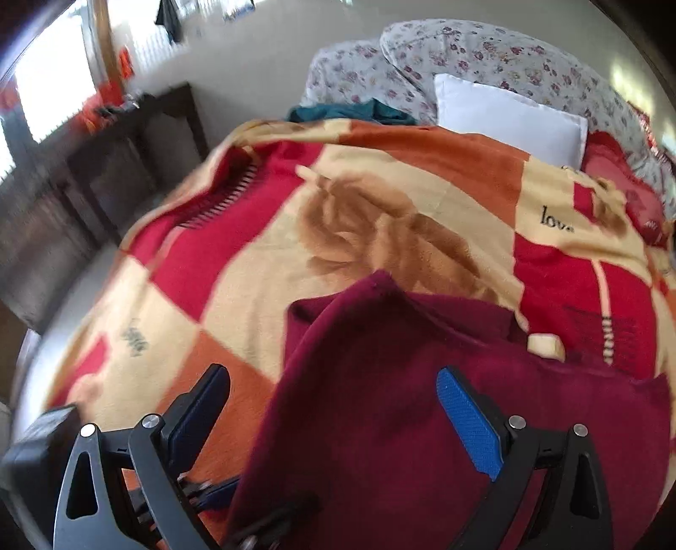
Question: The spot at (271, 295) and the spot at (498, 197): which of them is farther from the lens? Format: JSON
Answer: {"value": "spot at (498, 197)"}

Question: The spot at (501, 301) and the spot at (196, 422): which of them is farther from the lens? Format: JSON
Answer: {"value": "spot at (501, 301)"}

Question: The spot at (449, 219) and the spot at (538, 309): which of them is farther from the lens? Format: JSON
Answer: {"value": "spot at (449, 219)"}

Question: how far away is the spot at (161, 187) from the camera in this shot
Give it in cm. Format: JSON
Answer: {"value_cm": 176.8}

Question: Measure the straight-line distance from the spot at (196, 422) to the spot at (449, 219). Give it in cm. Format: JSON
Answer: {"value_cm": 24.5}

